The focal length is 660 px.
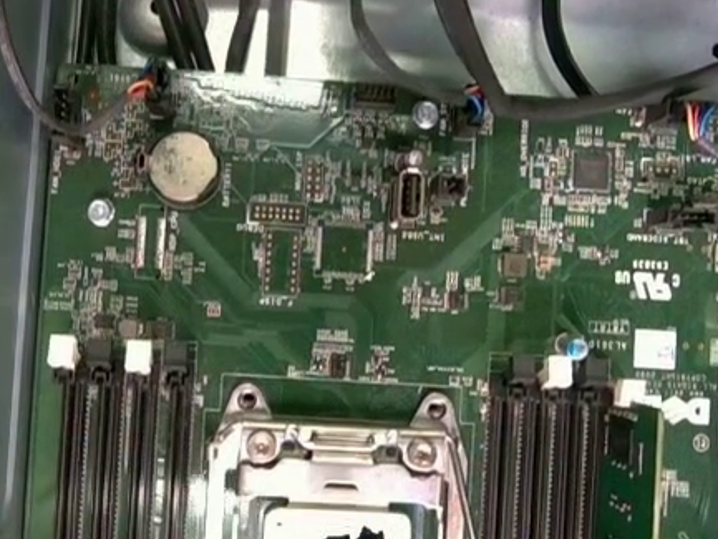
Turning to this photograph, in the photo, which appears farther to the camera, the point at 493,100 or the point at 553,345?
the point at 553,345

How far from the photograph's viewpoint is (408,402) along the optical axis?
7.72 inches

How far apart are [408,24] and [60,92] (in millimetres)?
111

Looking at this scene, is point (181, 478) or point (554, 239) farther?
point (554, 239)

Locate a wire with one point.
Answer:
[466, 516]

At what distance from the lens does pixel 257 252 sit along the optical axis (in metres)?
0.19

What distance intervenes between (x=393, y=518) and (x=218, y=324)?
0.07 meters

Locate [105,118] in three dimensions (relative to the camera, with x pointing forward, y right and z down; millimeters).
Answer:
(175, -69, -41)

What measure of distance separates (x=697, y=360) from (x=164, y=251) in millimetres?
164

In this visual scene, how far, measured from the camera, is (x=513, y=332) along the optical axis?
0.20 meters

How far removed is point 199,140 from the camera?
0.611 feet

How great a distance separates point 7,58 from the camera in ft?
0.49

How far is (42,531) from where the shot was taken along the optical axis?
0.18m

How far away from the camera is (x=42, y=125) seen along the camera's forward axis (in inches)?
7.17

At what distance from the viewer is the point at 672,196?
0.688 ft

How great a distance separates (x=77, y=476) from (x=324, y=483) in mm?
70

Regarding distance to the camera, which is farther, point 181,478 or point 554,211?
point 554,211

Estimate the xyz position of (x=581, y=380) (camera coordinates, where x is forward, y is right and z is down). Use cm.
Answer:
(18.6, 6.1, 3.1)

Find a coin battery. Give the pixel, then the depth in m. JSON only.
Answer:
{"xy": [183, 168], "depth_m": 0.185}

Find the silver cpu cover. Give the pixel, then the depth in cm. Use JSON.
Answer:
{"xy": [329, 461], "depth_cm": 18.6}
